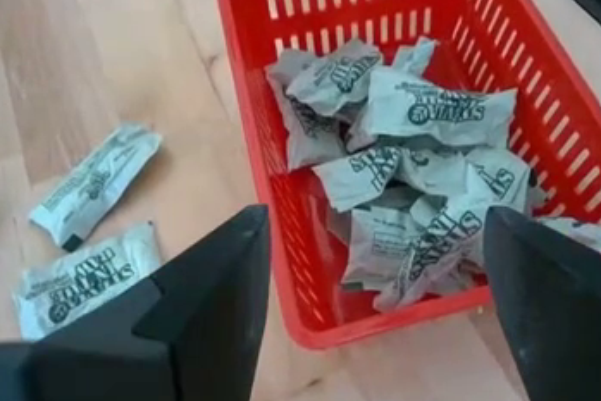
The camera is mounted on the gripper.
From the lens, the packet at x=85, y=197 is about 0.22 m away.
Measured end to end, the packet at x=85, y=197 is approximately 0.06 m.
